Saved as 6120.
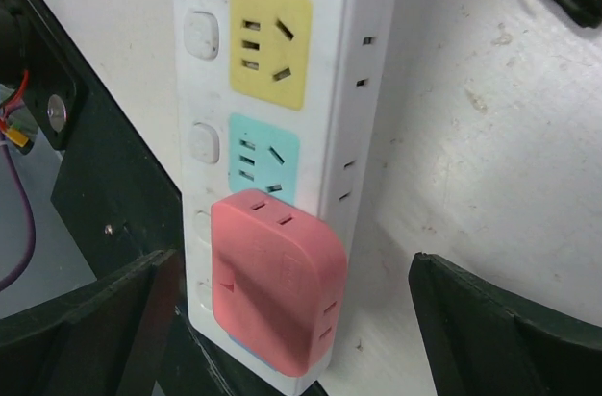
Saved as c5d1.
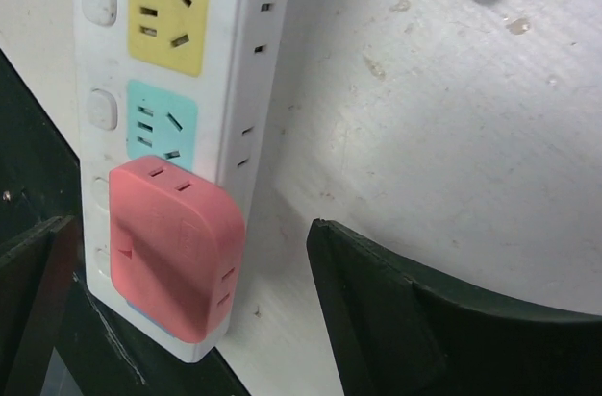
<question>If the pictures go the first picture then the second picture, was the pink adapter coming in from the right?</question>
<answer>yes</answer>
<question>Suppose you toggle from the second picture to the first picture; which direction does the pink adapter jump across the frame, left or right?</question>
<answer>right</answer>
